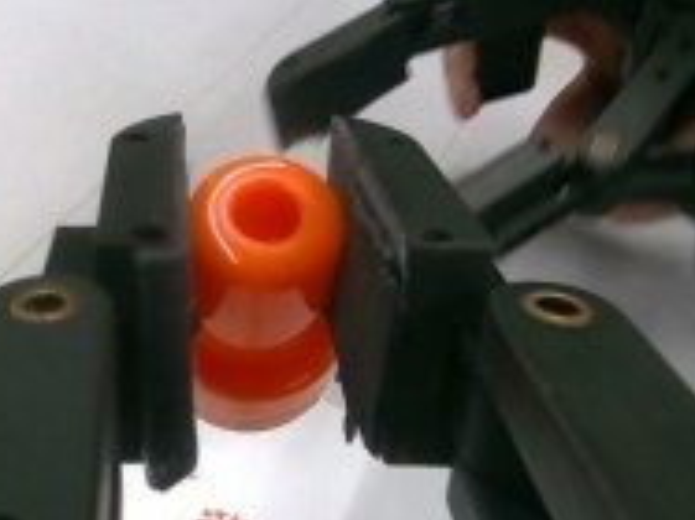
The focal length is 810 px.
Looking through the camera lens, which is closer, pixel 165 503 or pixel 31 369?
pixel 31 369

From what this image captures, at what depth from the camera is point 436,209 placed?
8.5cm

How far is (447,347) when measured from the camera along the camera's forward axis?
0.083 m

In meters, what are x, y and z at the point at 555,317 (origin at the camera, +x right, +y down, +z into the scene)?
(0.018, 0.005, 0.076)

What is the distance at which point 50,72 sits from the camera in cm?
28.9

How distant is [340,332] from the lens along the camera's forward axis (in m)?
0.096

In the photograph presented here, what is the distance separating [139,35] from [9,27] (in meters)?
0.053

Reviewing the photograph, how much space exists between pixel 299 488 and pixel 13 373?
0.487 ft

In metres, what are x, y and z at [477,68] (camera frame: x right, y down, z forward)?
(0.036, -0.055, 0.241)

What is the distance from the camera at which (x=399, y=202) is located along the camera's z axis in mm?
86

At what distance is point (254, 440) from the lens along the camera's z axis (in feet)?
0.672

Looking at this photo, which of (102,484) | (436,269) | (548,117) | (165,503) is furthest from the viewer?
(548,117)

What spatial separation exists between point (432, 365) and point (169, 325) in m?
0.027

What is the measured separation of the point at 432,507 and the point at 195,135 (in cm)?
15.3

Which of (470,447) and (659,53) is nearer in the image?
(470,447)

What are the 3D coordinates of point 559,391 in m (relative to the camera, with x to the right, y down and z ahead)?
(0.016, 0.010, 0.065)

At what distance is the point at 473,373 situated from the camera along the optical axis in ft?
0.260

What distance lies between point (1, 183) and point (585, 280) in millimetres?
199

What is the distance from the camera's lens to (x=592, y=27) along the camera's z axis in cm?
24.4

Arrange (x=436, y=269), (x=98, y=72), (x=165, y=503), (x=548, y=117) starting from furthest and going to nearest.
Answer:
(x=98, y=72)
(x=548, y=117)
(x=165, y=503)
(x=436, y=269)

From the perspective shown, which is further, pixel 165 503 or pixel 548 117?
pixel 548 117

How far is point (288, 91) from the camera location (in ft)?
0.642
